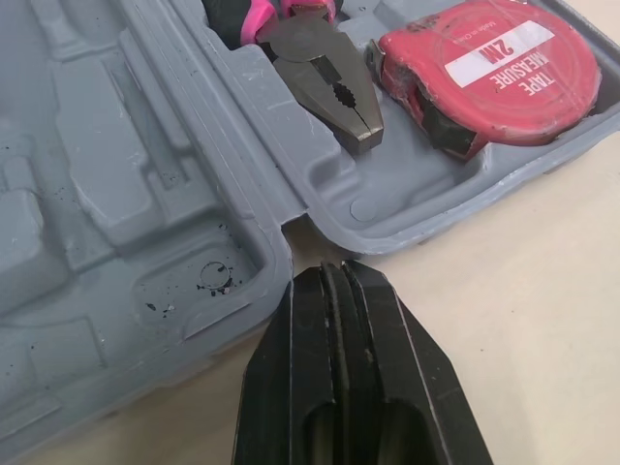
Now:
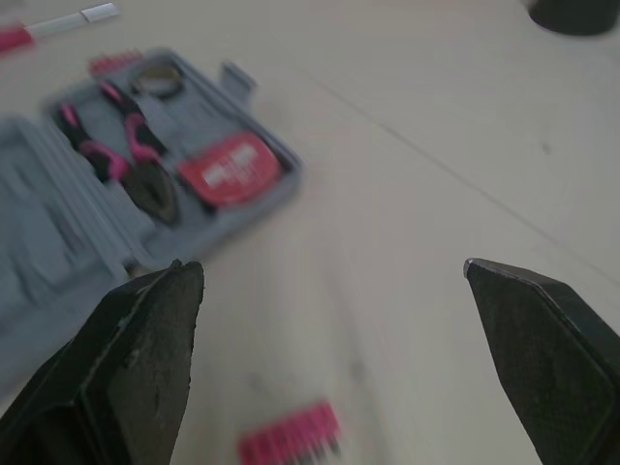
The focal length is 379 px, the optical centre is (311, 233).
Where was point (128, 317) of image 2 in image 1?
on the gripper
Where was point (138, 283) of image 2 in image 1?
on the gripper
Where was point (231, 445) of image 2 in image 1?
out of view
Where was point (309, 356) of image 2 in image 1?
out of view
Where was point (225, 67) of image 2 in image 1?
out of view
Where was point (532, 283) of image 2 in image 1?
on the gripper
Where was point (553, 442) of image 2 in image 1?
on the gripper
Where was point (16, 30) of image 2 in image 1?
out of view
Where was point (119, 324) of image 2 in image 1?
on the gripper
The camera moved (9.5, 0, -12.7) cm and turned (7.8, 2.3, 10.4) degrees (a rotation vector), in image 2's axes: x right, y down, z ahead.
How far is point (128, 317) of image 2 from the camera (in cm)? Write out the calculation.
In image 1: it moves with the camera, so can't triangulate
Depth by eye ≈ 6.3 cm
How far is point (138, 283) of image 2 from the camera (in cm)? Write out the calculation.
In image 1: it moves with the camera, so can't triangulate
Depth by eye ≈ 7.8 cm
